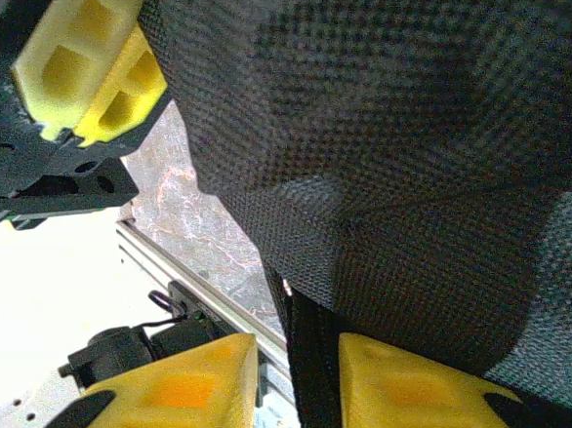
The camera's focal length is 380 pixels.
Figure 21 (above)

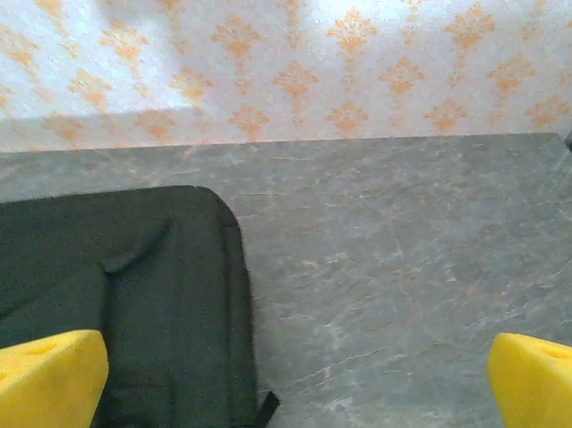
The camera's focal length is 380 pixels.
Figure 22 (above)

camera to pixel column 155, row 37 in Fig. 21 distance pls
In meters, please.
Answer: It's 0.075 metres away.
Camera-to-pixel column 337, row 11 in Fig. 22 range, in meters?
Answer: It's 0.440 metres away.
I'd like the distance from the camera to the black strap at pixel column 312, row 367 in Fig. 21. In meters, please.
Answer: It's 0.090 metres away.
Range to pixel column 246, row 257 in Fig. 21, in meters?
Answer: The depth is 0.363 metres.
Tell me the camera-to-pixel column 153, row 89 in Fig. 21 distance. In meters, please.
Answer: I'd say 0.094 metres.
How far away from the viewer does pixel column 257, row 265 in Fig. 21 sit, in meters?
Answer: It's 0.351 metres away.
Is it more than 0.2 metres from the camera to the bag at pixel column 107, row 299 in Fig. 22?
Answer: Yes
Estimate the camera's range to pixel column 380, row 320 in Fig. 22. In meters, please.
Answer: The camera is 0.385 metres from pixel column 380, row 320 in Fig. 22.
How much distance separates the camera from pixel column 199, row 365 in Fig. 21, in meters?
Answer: About 0.074 metres.
